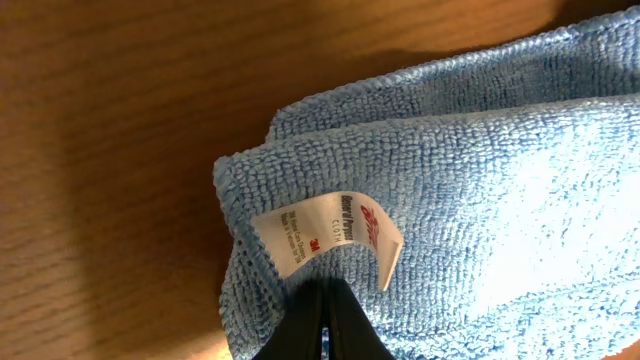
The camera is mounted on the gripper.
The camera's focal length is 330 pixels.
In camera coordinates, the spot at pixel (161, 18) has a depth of 0.07 m.
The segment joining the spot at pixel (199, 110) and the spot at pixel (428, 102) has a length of 0.07 m.
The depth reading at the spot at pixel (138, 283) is 0.08 m.
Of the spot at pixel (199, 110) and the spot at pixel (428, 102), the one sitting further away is the spot at pixel (428, 102).
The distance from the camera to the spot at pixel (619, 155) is 0.11 m.
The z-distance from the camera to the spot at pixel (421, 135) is 0.09 m.
